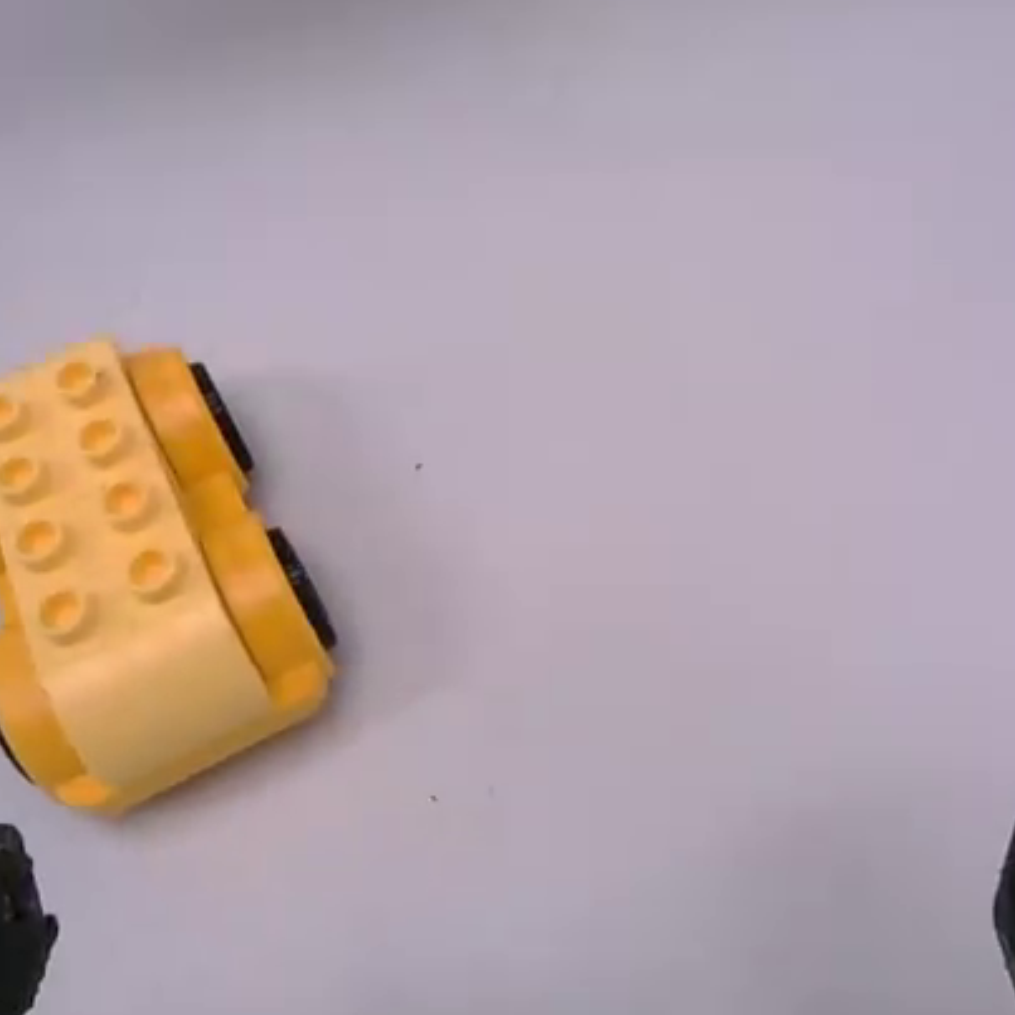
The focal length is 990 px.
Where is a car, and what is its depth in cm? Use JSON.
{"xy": [119, 567], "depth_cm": 17.3}
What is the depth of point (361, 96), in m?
0.29
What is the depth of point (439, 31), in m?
0.30
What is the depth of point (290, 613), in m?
0.18
